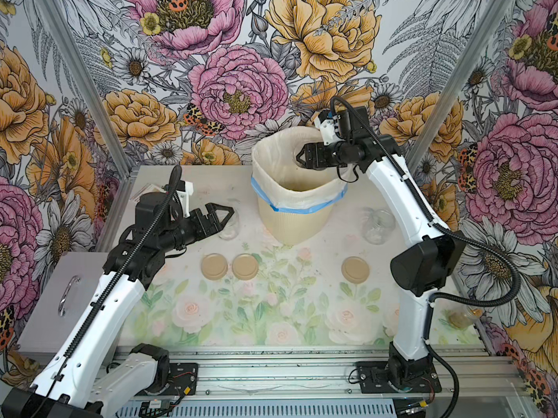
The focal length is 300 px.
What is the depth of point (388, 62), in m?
0.94
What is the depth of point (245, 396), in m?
0.73
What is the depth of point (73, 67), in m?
0.91
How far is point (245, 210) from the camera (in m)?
1.10
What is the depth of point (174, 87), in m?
1.00
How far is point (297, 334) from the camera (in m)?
0.83
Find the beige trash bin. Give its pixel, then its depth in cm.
(293, 232), 103.6 cm
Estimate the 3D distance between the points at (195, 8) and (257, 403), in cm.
104.2
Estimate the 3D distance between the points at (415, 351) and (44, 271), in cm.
92.9
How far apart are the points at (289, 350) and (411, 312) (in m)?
0.37
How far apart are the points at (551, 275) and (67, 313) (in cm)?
112.7
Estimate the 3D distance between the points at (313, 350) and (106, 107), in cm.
103.1
